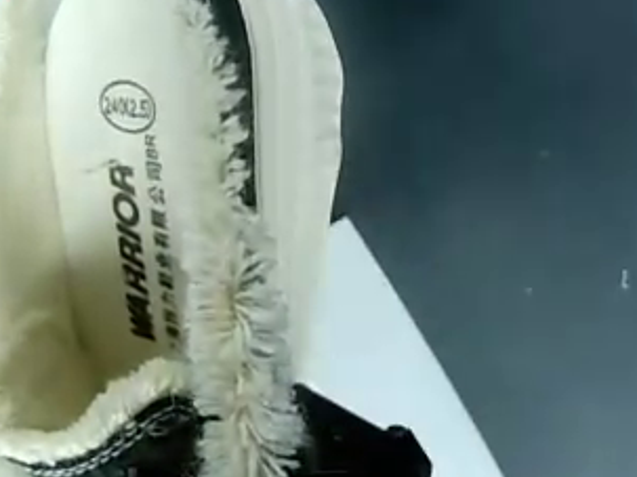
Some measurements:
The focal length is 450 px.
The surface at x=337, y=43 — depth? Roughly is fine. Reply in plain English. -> 33 cm or so.
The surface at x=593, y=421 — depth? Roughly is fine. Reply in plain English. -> 30 cm or so.
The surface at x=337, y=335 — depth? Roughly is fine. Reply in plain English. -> 27 cm or so.
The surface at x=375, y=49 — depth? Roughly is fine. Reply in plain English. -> 32 cm or so.
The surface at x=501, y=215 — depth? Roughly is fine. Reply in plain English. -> 31 cm or so.
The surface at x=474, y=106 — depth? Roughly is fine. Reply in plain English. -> 30 cm or so.
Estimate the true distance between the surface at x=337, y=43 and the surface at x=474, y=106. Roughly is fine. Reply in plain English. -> Roughly 12 cm in a straight line.
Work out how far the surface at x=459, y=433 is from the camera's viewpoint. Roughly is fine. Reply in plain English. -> 33 cm, roughly.
